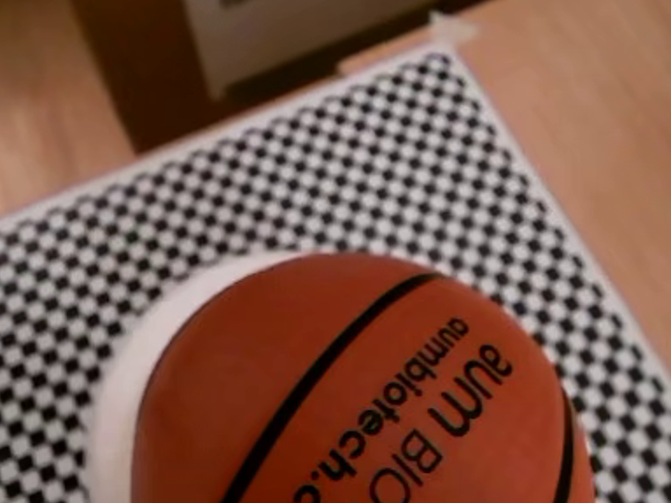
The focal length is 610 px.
If I'm looking through this camera, how far away is the spot at pixel 212,79?
48.6 cm.

Checking: how far is the spot at pixel 356,81 from my camera right now?
27.9 cm.

camera to the spot at pixel 365,125 distance pls
27.4 cm.

What's the depth of the spot at pixel 170,42 in this frame?
41.5 cm.

How far away from the viewer does the spot at pixel 377,142 sit?
27.2 cm.

Depth reading at the spot at pixel 622,216?
27.4 cm.

Along the viewing direction, how far away is the spot at pixel 628,44?
29.7 cm.

Please estimate how far the spot at pixel 622,216 lies from the spot at pixel 365,125.
11.6 cm.

